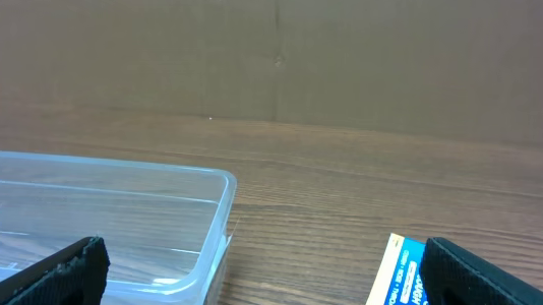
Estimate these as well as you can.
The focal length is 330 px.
The TCP must translate sideways to align with the container at pixel <23, 201>, by 249 mm left.
Only counting the approach direction, the container at pixel <23, 201> is forward of the fingertip plane by 210 mm.
